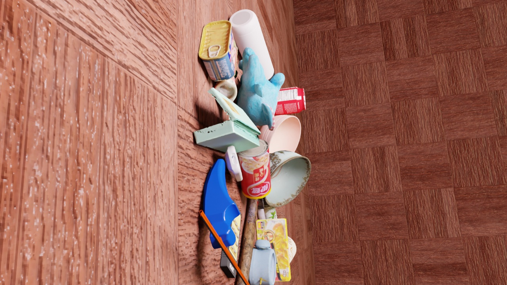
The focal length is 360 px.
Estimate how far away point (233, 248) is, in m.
0.68
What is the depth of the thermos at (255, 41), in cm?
92.3
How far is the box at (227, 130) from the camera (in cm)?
64.1
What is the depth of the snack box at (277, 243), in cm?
91.4
